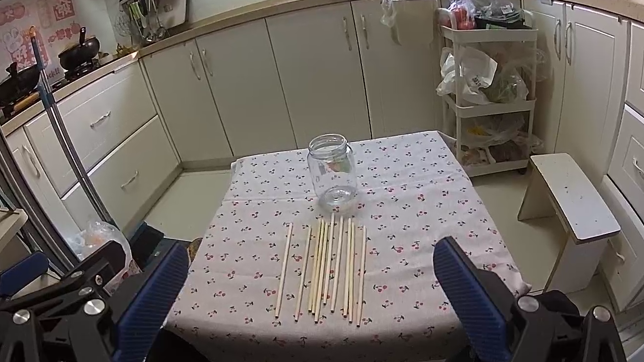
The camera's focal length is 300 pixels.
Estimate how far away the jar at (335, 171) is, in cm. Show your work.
Actual span ≈ 8.2 cm
Endpoints: (310, 175), (355, 169)
Apparent span = √((355 - 310)² + (175 - 169)²) = 45 px
Depth = focal length · actual span / apparent span = 300 · 8.2 / 45 = 54.7 cm
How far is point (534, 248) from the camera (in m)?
0.777
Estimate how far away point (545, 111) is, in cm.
92.3
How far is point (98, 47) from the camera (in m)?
1.282
